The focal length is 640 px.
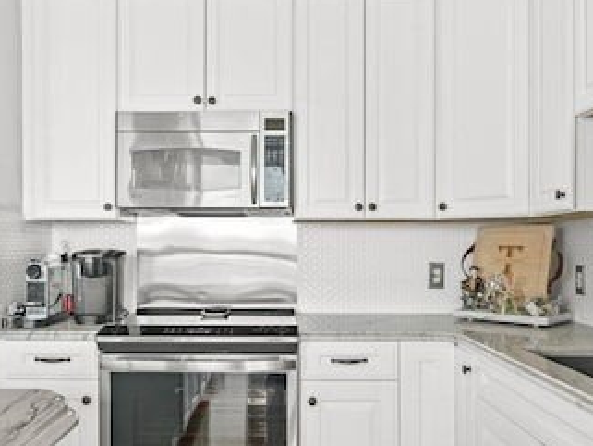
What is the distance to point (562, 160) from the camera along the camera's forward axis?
7.18 ft

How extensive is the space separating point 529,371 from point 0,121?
2176 millimetres

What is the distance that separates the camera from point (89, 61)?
2.75 m

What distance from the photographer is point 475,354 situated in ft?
7.37

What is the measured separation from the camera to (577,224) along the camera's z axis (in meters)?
2.72

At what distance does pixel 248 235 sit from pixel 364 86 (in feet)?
2.89

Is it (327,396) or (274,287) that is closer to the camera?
(327,396)

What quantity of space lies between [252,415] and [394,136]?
4.28 ft

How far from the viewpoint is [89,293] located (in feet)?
8.83

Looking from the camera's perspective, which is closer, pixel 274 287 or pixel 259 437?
pixel 259 437

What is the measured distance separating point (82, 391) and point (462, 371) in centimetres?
145

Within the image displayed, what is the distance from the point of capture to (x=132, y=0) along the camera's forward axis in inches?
108

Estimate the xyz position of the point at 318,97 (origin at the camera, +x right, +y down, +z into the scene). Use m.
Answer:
(0.09, -0.55, 2.76)

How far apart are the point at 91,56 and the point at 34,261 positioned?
0.92m

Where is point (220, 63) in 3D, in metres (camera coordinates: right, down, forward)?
(-0.33, -0.69, 2.75)

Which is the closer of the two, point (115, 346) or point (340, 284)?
point (115, 346)

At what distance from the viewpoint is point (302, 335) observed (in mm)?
2437

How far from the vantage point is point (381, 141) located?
9.09 ft

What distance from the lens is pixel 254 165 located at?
271 centimetres

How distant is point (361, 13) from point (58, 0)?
1.33 metres

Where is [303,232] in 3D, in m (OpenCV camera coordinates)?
(0.03, 0.04, 3.05)
